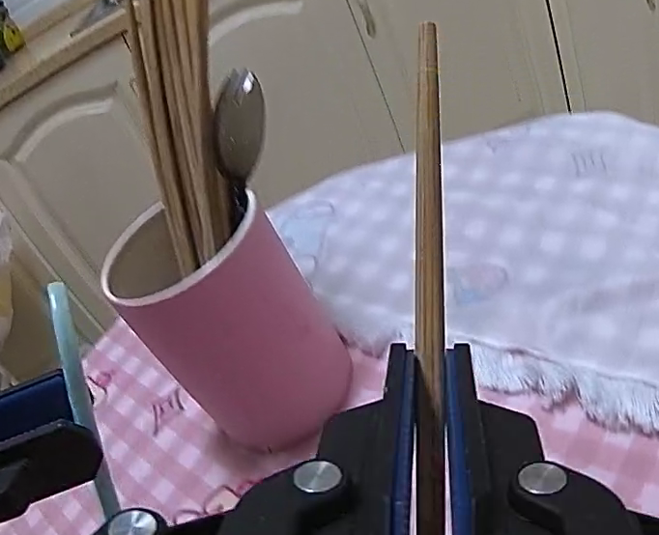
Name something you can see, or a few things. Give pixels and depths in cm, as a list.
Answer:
- single wooden chopstick (428,295): 13.1 cm

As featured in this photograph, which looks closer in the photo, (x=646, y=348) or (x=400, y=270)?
(x=646, y=348)

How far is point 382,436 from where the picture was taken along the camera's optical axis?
9.3cm

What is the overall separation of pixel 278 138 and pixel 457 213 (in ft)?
3.084

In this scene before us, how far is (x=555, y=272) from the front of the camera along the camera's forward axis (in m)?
0.294

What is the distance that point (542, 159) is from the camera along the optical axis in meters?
0.361

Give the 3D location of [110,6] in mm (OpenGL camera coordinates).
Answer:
(-531, 584, -1231)

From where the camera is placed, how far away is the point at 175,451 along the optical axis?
0.317m

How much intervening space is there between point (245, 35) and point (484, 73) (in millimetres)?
545

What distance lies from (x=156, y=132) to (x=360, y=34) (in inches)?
38.49

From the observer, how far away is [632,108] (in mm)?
1078

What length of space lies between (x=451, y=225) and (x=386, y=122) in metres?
0.978

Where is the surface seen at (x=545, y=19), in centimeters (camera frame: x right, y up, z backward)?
(48.1, 56.5, -121.3)

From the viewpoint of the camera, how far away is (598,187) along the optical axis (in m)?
0.323

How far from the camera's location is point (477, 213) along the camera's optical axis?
35.2 centimetres

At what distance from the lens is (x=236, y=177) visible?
0.264 meters

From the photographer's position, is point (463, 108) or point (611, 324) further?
point (463, 108)

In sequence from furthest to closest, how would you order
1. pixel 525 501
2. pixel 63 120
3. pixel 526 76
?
pixel 526 76 > pixel 63 120 > pixel 525 501
